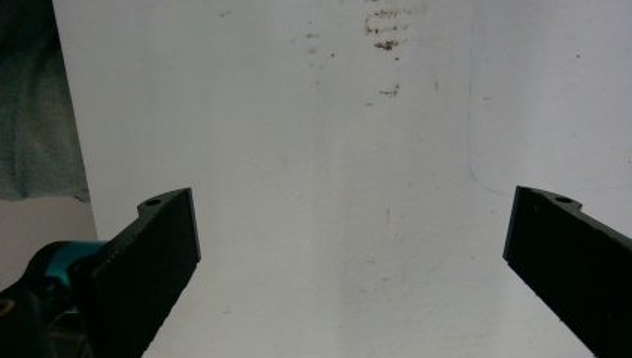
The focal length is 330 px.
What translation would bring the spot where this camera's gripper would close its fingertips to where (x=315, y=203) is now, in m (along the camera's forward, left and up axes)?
(0.144, 0.009, -0.013)

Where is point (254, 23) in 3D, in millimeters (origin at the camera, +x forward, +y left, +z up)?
(232, 44, 112)

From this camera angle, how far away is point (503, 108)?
24.3 cm

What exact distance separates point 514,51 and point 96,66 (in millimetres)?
309

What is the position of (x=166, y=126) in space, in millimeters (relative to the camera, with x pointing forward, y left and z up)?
(246, 114, 40)

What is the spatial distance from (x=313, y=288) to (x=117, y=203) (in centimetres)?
17.3

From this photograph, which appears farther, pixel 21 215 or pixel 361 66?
pixel 21 215

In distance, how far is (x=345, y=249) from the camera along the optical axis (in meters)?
0.26

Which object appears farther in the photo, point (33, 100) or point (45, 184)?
point (45, 184)

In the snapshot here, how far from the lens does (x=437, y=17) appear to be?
0.757ft

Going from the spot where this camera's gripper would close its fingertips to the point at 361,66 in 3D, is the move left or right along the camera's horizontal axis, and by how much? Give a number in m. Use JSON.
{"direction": "right", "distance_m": 0.025}

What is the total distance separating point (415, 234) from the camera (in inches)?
10.28

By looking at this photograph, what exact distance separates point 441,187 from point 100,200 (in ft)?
0.89

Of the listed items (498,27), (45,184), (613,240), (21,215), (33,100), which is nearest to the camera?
(613,240)

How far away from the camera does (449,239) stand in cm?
26.2

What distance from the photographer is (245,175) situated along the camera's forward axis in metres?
0.25

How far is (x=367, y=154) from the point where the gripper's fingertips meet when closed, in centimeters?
14.2

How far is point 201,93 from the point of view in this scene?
0.24 m

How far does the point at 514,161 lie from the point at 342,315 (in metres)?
0.19

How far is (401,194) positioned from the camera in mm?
255

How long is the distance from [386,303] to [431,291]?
39 millimetres

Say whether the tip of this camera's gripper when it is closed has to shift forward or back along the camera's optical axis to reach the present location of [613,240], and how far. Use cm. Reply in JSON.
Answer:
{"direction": "back", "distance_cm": 4.8}

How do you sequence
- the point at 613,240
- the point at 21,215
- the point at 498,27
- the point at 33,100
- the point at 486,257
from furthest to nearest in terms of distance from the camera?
the point at 21,215 → the point at 33,100 → the point at 486,257 → the point at 498,27 → the point at 613,240

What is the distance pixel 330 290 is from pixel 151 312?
0.21m

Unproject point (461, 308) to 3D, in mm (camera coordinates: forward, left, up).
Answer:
(273, -124, -110)

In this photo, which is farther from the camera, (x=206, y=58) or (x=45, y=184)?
(x=45, y=184)

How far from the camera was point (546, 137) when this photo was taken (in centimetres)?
24.7
